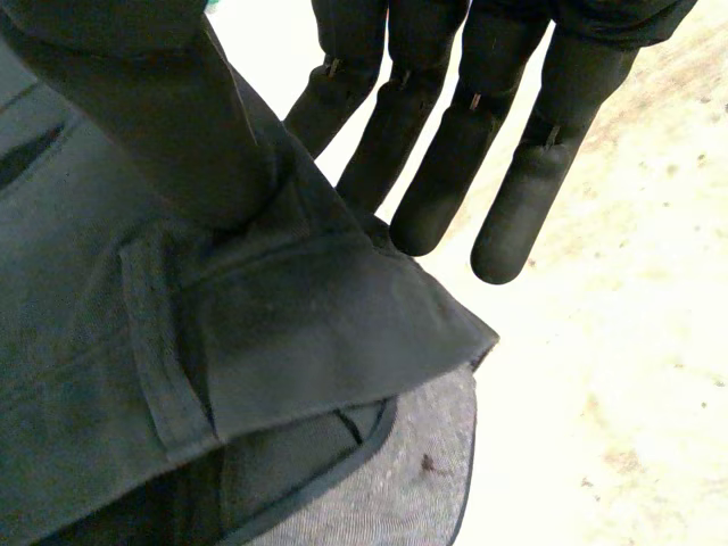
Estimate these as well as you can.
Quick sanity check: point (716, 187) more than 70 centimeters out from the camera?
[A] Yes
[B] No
B
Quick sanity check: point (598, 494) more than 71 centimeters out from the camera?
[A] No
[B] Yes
A
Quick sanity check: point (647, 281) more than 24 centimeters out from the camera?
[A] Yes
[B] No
A
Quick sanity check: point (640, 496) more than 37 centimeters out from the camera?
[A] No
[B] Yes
B
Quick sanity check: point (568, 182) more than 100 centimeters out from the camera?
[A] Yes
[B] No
B
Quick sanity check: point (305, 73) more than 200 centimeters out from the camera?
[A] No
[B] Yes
A
